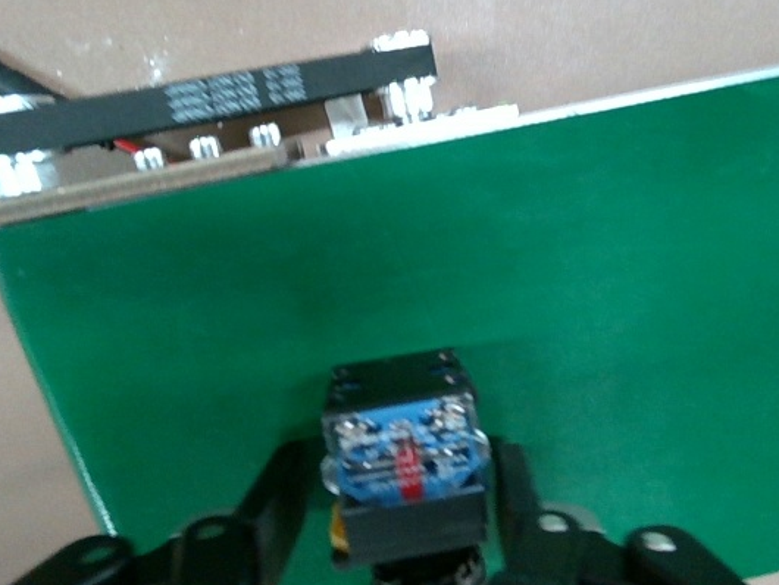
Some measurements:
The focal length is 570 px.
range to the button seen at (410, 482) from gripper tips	42 mm
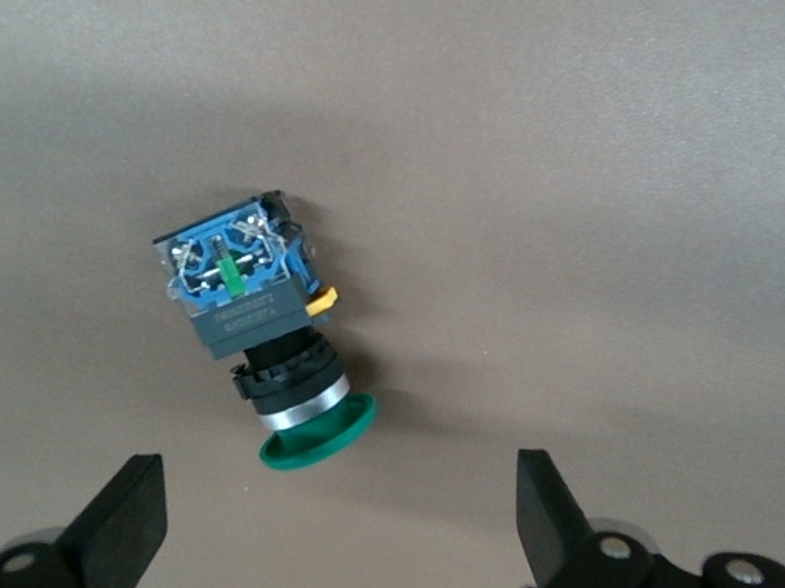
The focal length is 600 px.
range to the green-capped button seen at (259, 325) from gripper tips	45 mm
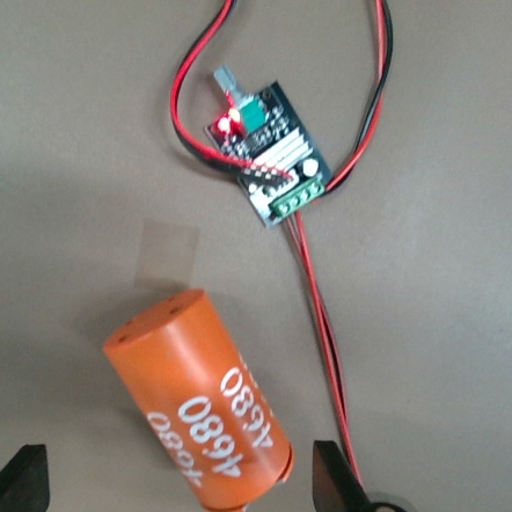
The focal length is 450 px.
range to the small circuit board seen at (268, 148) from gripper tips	123 mm
